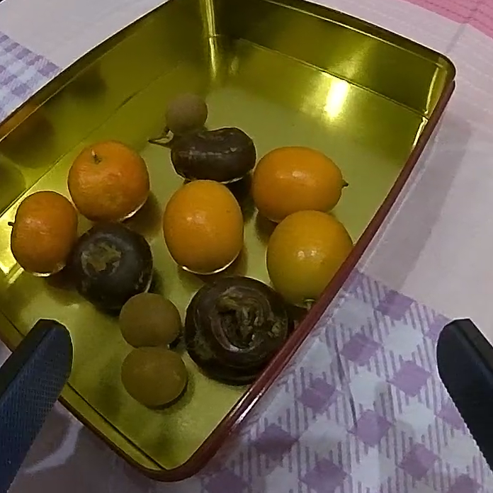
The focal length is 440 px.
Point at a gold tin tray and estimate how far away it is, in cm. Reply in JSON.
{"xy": [282, 69], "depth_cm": 27.6}
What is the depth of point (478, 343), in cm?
8.7
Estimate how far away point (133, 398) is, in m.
0.16
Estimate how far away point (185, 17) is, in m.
0.27
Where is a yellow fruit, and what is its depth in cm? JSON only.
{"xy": [310, 245], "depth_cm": 16.7}
